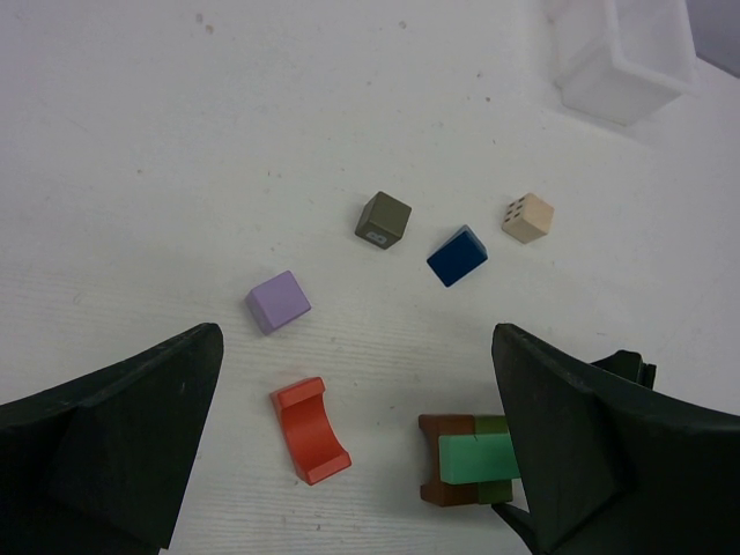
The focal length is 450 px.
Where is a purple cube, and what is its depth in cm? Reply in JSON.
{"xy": [275, 301], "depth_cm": 28.5}
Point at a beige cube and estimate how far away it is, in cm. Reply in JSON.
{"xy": [527, 220], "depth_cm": 38.6}
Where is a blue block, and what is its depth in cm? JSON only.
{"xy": [464, 253], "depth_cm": 36.3}
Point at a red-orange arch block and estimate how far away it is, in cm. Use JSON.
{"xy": [319, 457], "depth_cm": 28.3}
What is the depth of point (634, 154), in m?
0.514
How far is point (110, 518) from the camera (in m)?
0.093
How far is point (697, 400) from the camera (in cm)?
46.1
